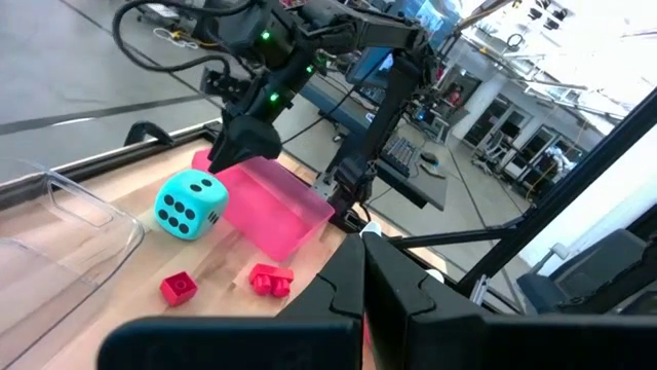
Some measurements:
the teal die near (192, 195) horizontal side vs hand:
left
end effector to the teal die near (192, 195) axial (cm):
35
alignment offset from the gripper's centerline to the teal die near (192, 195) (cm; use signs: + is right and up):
[-21, -12]
